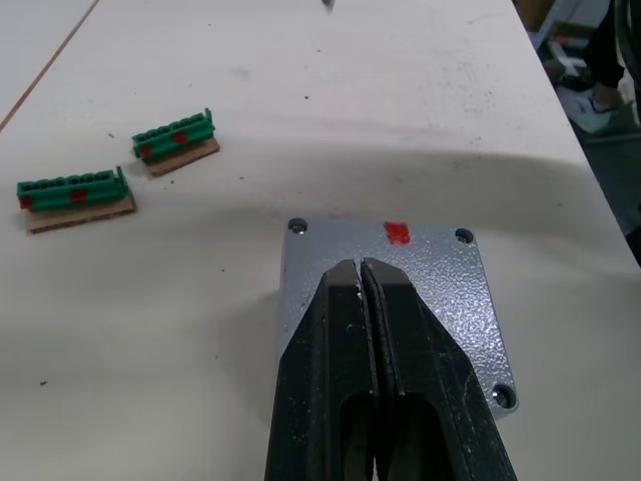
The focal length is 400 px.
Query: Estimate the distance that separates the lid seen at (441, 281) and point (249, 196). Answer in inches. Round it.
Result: 5
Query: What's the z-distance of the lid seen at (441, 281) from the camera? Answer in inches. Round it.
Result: 6
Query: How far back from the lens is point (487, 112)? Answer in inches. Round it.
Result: 12
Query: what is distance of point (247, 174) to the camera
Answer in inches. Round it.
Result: 9
